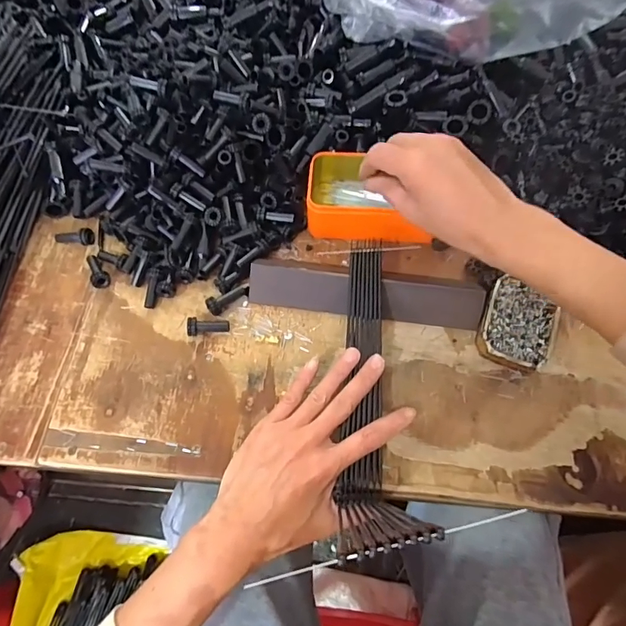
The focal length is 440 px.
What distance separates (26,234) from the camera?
455 mm

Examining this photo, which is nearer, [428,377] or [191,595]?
[191,595]

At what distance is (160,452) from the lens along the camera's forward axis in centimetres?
37.2

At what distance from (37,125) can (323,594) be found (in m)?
0.971

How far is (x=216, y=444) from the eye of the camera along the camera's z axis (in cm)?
37.3

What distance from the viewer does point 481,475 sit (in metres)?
0.359

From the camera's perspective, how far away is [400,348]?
0.411 meters

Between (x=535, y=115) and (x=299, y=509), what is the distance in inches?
17.75

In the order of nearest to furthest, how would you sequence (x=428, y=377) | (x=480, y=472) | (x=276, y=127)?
(x=480, y=472) → (x=428, y=377) → (x=276, y=127)

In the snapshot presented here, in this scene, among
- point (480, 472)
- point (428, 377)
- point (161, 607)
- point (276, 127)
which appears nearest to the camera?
point (161, 607)

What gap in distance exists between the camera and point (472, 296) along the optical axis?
0.410m

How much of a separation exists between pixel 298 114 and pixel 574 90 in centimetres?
28.8

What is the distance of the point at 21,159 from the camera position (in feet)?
1.484

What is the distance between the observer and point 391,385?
1.298 ft

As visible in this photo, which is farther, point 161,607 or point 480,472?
point 480,472

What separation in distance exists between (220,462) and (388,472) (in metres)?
0.139

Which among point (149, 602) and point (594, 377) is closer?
point (149, 602)

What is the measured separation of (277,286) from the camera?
42.3 cm

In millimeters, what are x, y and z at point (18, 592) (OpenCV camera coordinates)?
(-597, 567, 891)

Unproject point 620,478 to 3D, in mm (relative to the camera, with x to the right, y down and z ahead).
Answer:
(248, 133, 354)

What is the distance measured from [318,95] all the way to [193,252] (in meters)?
0.217

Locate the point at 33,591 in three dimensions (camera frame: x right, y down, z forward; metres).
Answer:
(-0.575, 0.573, 0.904)

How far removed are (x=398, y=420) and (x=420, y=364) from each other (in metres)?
0.065
